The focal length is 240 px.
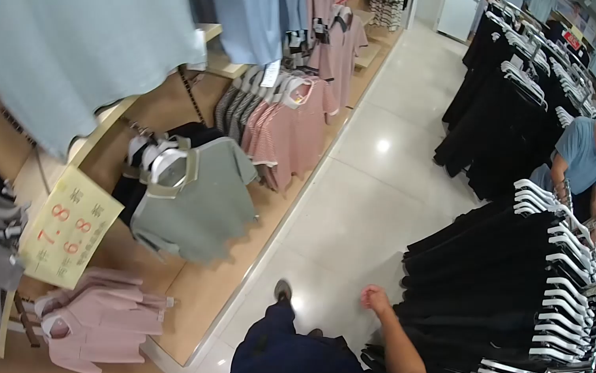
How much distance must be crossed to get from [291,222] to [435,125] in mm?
1694

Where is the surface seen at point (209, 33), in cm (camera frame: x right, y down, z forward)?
(-22.9, -40.1, 50.6)

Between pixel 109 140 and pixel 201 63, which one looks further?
pixel 109 140

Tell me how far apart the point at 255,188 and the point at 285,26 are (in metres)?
1.15

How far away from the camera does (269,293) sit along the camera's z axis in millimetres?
1450

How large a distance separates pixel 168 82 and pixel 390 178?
171.9 cm

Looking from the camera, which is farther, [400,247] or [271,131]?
[400,247]

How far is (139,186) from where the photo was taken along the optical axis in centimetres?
65.2

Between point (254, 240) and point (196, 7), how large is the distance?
1384 mm

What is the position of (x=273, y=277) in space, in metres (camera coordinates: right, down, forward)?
(-0.157, 0.597, 1.499)

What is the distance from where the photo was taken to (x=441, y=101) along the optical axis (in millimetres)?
2241

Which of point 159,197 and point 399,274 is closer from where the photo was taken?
point 159,197

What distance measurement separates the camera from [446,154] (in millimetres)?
1823

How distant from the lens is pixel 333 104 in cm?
136.4

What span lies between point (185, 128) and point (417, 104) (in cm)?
228.5

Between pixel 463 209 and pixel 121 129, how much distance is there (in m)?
2.24

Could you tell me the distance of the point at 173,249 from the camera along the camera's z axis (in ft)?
2.62

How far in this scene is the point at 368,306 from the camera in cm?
68.5

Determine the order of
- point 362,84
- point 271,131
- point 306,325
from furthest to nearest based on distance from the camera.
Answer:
1. point 362,84
2. point 306,325
3. point 271,131

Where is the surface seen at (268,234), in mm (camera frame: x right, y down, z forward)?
(-195, 323, 1605)

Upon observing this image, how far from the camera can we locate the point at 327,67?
119.2 cm

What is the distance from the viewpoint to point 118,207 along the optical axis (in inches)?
18.76

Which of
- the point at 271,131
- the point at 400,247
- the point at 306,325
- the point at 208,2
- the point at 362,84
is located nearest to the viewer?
the point at 208,2
